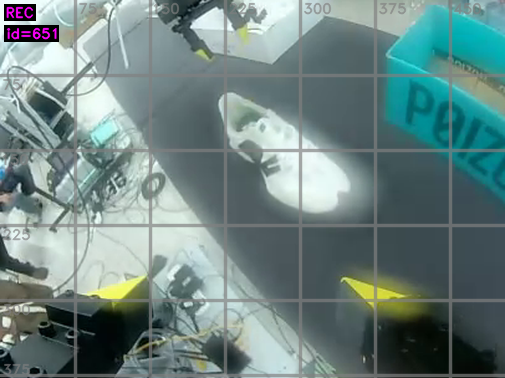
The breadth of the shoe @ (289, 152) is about 95 mm.
